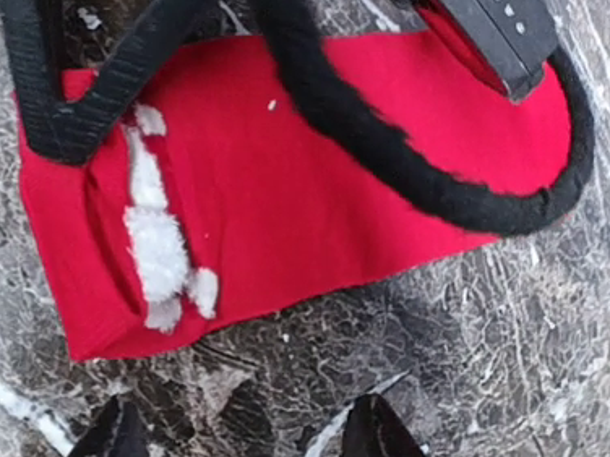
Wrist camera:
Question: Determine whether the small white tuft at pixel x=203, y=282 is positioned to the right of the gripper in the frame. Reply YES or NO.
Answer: NO

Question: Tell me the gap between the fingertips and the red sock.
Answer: around 8.4 centimetres

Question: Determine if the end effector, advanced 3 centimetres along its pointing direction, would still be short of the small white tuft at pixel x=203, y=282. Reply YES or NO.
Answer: YES

